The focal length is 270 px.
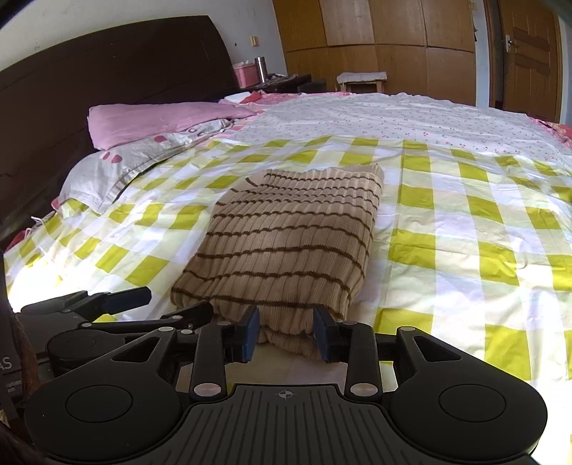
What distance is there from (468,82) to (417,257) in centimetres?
226.4

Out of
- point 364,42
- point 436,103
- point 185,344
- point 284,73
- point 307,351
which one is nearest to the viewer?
point 185,344

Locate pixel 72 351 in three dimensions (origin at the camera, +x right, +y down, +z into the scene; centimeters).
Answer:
(-11.5, 5.6, 10.1)

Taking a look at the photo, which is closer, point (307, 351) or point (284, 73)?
point (307, 351)

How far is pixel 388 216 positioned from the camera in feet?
1.067

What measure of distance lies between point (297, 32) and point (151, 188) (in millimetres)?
2218

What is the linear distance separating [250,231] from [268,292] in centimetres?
7.7

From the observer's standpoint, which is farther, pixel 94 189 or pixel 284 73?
pixel 284 73

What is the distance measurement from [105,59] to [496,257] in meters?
1.360

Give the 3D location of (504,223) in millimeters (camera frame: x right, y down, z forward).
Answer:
(307, -34, 283)

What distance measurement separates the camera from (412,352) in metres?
0.068

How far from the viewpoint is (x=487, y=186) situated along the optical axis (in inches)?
13.74

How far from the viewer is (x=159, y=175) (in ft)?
2.024

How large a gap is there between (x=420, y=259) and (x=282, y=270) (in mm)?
153

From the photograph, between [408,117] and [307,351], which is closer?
[307,351]

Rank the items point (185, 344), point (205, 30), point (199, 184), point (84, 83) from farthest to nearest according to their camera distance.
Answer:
1. point (205, 30)
2. point (84, 83)
3. point (199, 184)
4. point (185, 344)

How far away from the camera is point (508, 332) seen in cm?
17.7

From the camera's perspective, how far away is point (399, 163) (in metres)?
0.433

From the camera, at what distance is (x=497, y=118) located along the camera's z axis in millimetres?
633

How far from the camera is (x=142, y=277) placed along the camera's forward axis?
1.106 feet

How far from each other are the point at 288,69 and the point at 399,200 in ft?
7.876

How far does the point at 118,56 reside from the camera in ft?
2.468

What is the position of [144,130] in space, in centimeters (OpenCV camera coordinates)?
(-47.4, -38.9, 73.9)
